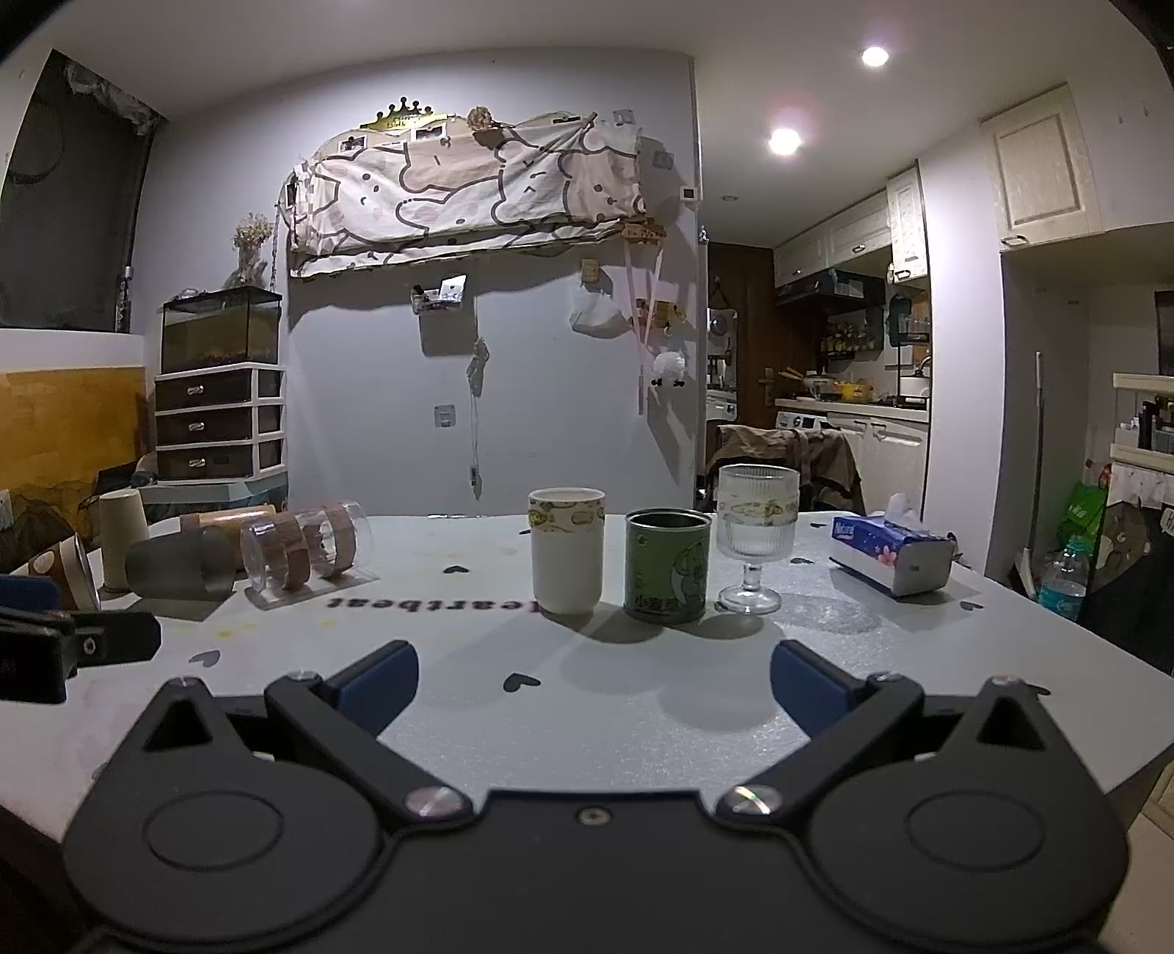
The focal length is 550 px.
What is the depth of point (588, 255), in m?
1.29
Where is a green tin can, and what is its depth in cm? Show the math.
Position in the image: (666, 568)
Opposite edges: (625, 564), (708, 567)
Span in pixels = sqrt((708 - 625)**2 + (567 - 564)**2) = 83 px
Physical span ~ 6.8 cm
Depth = focal length * physical span / span in pixels = 550 * 6.8 / 83 = 45.1 cm
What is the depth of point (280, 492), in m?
1.30
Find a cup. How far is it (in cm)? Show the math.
Position in the image: (564, 514)
Opposite edges: (531, 551), (602, 551)
Span in pixels = 602 - 531 = 71 px
Physical span ~ 5.9 cm
Depth = focal length * physical span / span in pixels = 550 * 5.9 / 71 = 45.7 cm
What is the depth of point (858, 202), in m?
2.21
